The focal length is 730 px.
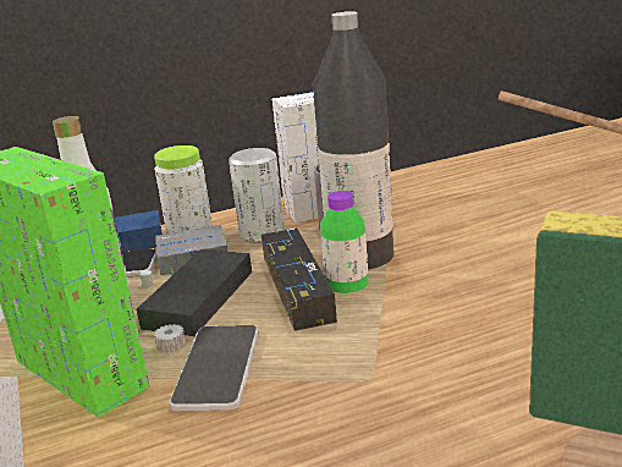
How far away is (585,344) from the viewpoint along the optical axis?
37.7 centimetres

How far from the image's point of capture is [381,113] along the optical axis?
868 millimetres

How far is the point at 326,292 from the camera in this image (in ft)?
2.661

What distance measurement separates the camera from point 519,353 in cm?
74.0

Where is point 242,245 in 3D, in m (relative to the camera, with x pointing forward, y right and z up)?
(1.036, -0.097, -0.016)

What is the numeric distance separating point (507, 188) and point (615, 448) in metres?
0.606

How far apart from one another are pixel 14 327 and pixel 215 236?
1.016ft

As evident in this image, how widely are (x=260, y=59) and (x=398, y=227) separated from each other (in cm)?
56.6

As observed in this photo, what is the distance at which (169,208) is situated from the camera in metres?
1.026

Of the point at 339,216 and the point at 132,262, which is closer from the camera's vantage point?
the point at 339,216

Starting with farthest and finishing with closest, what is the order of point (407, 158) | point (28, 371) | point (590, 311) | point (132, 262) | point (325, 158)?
point (407, 158) > point (132, 262) > point (325, 158) > point (28, 371) > point (590, 311)

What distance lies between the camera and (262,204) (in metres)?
1.010

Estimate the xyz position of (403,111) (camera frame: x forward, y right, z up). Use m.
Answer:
(1.607, 0.203, 0.266)

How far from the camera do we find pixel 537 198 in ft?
3.594

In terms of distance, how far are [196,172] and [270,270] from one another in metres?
0.187

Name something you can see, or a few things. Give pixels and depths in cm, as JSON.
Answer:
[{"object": "bottle", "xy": [354, 133], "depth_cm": 86.0}, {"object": "box", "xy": [186, 246], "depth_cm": 98.2}, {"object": "jar", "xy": [182, 188], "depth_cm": 101.0}, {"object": "block", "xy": [138, 230], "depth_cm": 103.8}]

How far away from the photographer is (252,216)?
3.337 ft
